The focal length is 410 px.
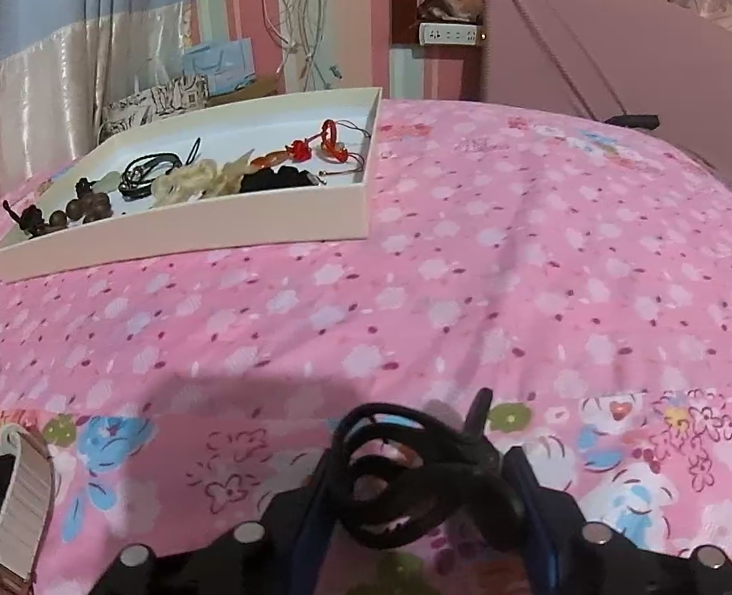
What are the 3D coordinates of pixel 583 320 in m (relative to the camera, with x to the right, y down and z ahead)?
(0.096, 0.008, 0.162)

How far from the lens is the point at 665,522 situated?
0.298 feet

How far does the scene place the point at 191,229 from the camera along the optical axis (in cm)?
22.1

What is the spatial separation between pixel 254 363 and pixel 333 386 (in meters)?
0.037

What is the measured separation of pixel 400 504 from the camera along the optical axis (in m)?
0.092

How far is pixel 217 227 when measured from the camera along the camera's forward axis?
0.221 meters

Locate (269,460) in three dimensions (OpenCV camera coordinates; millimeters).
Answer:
(-34, 54, 128)

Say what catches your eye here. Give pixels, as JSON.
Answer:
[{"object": "black cord bracelet", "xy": [420, 484]}]

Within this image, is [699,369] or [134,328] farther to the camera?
[134,328]

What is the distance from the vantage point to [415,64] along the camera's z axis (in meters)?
0.957

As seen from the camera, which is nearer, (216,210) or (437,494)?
(437,494)

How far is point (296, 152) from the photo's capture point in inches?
12.21

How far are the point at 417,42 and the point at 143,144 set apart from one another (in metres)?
0.791

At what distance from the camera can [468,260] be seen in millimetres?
201

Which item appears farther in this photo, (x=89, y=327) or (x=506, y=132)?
(x=506, y=132)

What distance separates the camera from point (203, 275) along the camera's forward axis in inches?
8.48

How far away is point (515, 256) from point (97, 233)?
256 millimetres

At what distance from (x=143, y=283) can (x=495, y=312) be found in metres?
0.196
